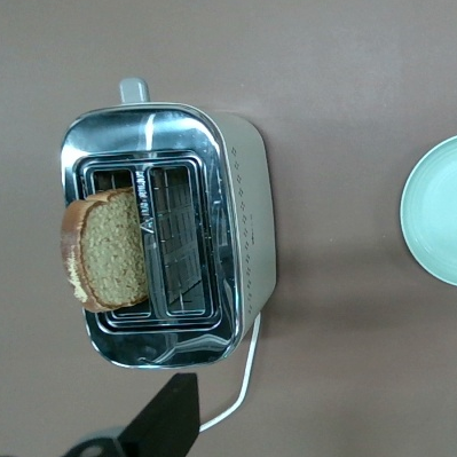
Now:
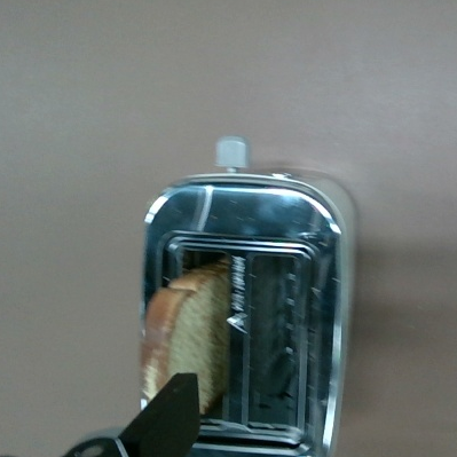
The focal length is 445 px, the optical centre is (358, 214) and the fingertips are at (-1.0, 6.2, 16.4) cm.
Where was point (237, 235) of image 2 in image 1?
[136, 153]
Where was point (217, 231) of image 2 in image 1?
[118, 152]
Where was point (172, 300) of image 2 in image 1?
[84, 207]
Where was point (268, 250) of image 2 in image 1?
[163, 162]
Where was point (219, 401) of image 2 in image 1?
[145, 297]
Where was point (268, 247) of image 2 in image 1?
[163, 161]
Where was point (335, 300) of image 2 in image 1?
[224, 197]
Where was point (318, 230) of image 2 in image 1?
[201, 140]
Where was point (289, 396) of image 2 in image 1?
[201, 284]
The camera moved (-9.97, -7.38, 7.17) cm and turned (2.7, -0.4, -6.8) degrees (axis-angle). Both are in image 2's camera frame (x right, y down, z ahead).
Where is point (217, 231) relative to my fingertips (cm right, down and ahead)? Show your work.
Same point in image 1: (118, 152)
Lens distortion: small
Without the rotation = (118, 152) rotated by (-2.7, 0.4, 6.8) degrees = (131, 146)
Shift in x = 131 - 217 = -86 px
Pixels from centre = 131 - 358 = -227 px
Depth = (focal length * move right - pixels from centre * move ahead) / shift = (445 * (-9.97) - (-227) * 7.17) / (-86) = (-4436.65 - (-1627.59)) / (-86) = -2809.06 / (-86) = 32.7 cm
Right of the camera = (x - centre x) * depth / focal length = (217 - 358) * 32.7 / 445 = -10.4 cm
Down from the camera = (y - centre y) * depth / focal length = (231 - 214) * 32.7 / 445 = 1.2 cm
From the fingertips = (right, down, depth) - fingertips = (-10.4, 1.2, 32.7) - (-1.0, 6.2, 16.4) = (-9.4, -5.0, 16.3) cm
Between the fingers? no
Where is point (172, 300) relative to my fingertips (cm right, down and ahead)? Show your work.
Same point in image 1: (84, 207)
Lens distortion: small
Without the rotation = (84, 207) rotated by (-2.7, 0.4, 6.8) degrees = (90, 196)
Shift in y = 196 - 300 = -104 px
Pixels from centre = 196 - 214 = -18 px
Depth = (focal length * move down - pixels from centre * move ahead) / shift = (445 * (-7.38) - (-18) * 7.17) / (-104) = (-3284.1 - (-129.06)) / (-104) = -3155.04 / (-104) = 30.3 cm
Right of the camera = (x - centre x) * depth / focal length = (172 - 358) * 30.3 / 445 = -12.7 cm
Down from the camera = (y - centre y) * depth / focal length = (300 - 214) * 30.3 / 445 = 5.9 cm
From the fingertips = (right, down, depth) - fingertips = (-12.7, 5.9, 30.3) - (-1.0, 6.2, 16.4) = (-11.7, -0.3, 13.9) cm
Between the fingers? no
